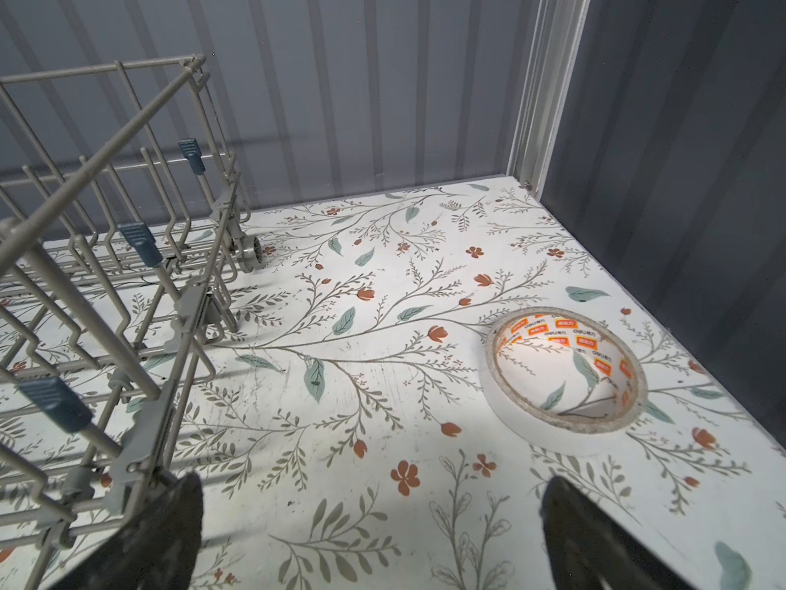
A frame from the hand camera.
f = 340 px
Q1. Which direction, up or down in its own view, must the hand go to point right at the dish rack at (60, 207)?
A1. up

Q2. how much to nudge the hand left or right for the dish rack at (60, 207)
Use meters. Round it.
A2. 0.09 m left

Q3. Quick check: fingertips to the dish rack at (60, 207), along the approach axis, how far (meters)? Round it.
A3. around 0.04 m

